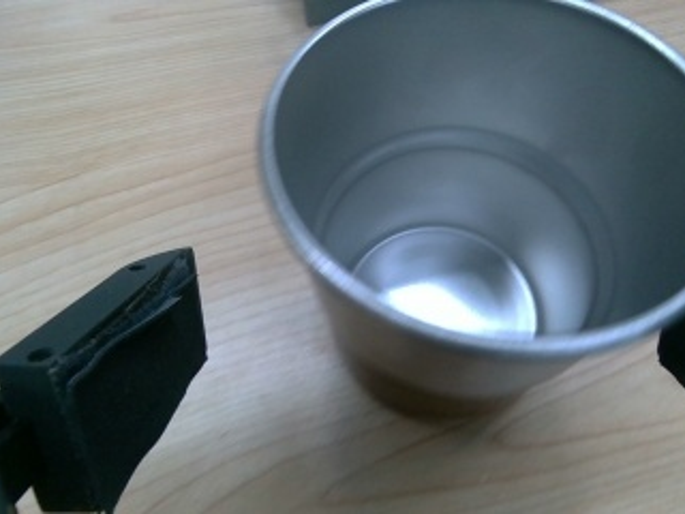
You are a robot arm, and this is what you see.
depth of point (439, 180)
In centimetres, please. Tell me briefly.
Maybe 13.6 centimetres.

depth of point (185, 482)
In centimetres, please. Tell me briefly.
Maybe 13.1 centimetres.

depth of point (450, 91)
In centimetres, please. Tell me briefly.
Maybe 12.1 centimetres.

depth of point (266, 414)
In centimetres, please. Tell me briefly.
Maybe 13.7 centimetres.

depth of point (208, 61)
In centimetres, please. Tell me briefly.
Maybe 21.1 centimetres.

